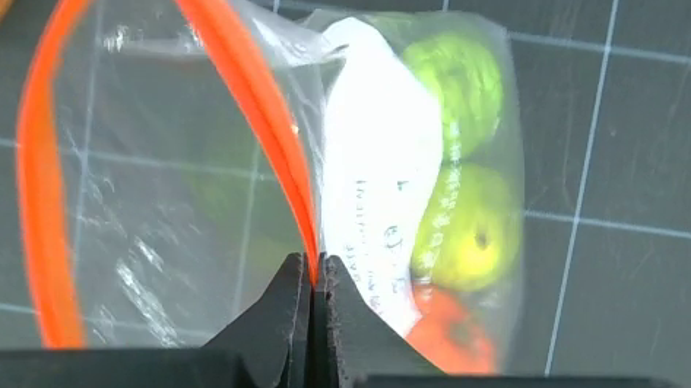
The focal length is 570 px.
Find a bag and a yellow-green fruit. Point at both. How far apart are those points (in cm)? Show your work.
Bag: pixel (209, 136), depth ≈ 35.7 cm
Yellow-green fruit: pixel (469, 235), depth ≈ 35.6 cm
Offset across the image ≈ 17.3 cm
Depth offset = 35.7 - 35.6 = 0.1 cm
Straight-line distance = √(offset across the image² + depth offset²) = √(17.3² + 0.1²) = 17.3 cm
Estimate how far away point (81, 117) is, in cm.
35.7
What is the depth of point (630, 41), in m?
0.355
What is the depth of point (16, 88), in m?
0.360
